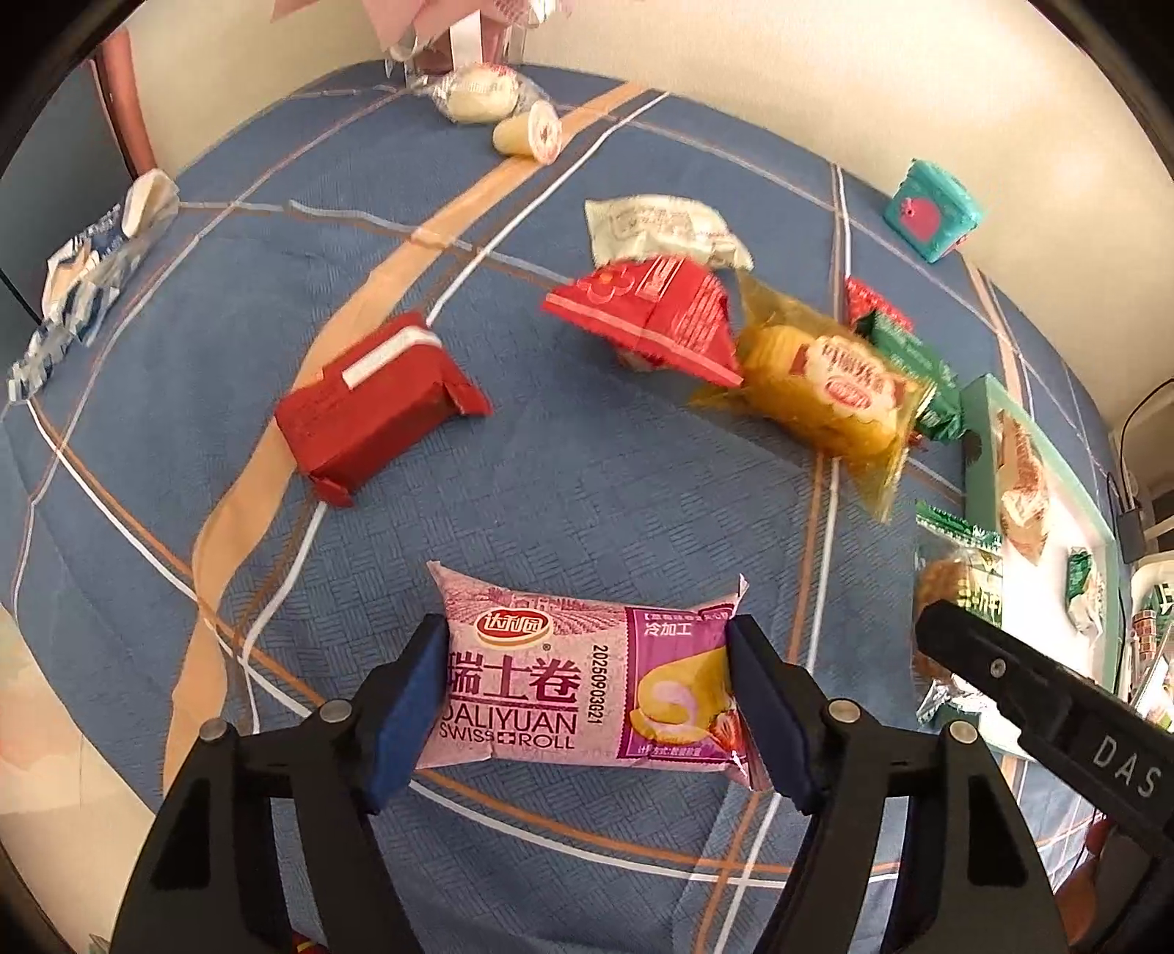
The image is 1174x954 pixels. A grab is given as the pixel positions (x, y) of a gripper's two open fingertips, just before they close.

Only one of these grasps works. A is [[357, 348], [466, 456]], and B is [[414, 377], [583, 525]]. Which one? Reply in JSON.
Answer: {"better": "A", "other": "finger_hits_object"}

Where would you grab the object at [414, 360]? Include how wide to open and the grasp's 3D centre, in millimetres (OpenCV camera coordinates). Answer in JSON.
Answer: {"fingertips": [[329, 349], [438, 490]], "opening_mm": 87, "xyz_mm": [-81, -36, 159]}

